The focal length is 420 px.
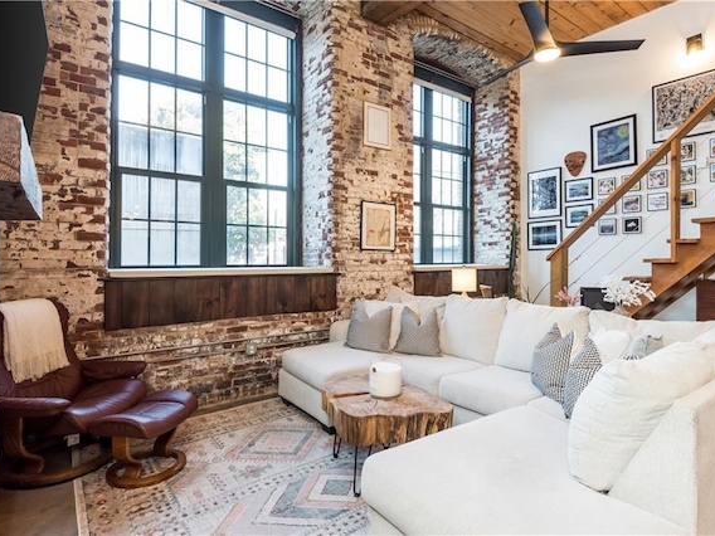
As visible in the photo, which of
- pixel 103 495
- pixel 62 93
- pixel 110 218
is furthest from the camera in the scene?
pixel 110 218

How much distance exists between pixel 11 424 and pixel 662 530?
2902mm

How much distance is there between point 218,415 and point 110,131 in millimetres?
2519

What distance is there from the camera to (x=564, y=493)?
4.61ft

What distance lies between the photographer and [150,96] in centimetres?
392

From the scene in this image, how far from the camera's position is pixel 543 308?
3017 millimetres

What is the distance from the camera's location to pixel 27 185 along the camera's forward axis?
1.42 m

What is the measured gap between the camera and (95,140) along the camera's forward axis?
3.23 m

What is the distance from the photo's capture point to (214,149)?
13.9ft

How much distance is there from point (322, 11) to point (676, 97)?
4.04 metres

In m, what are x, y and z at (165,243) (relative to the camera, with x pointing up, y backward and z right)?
(0.23, -3.96, -1.78)

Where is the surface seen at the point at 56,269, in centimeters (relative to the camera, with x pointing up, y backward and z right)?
(-1, -306, -214)

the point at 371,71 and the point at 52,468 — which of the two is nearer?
the point at 52,468

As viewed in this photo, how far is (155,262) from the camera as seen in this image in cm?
390

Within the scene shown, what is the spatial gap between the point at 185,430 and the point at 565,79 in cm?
611

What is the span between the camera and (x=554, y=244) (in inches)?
229

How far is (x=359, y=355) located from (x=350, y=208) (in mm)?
1744

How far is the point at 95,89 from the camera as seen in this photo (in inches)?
127

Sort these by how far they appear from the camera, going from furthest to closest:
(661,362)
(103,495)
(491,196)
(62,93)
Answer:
1. (491,196)
2. (62,93)
3. (103,495)
4. (661,362)

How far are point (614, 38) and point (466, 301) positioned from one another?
4.31 metres

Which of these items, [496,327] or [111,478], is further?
[496,327]

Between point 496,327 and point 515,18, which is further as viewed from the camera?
point 515,18

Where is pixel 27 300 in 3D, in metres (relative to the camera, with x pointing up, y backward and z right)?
(-0.21, -2.81, -2.15)
